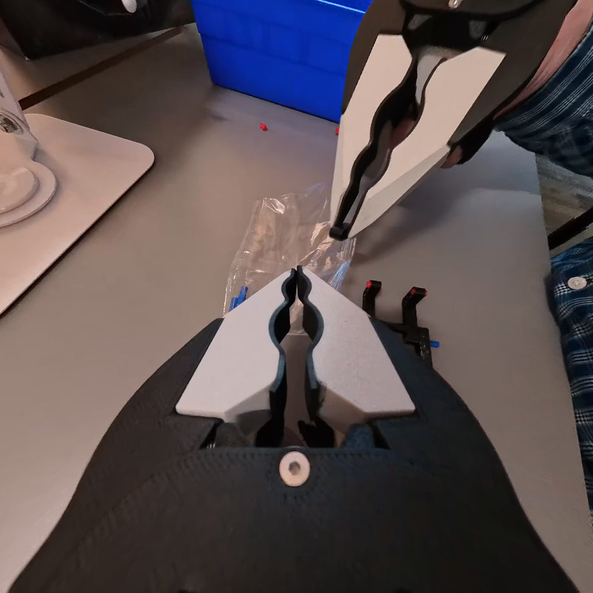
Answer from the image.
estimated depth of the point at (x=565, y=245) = 85.2 cm.
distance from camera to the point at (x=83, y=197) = 22.1 cm.
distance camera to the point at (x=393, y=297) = 20.9 cm.
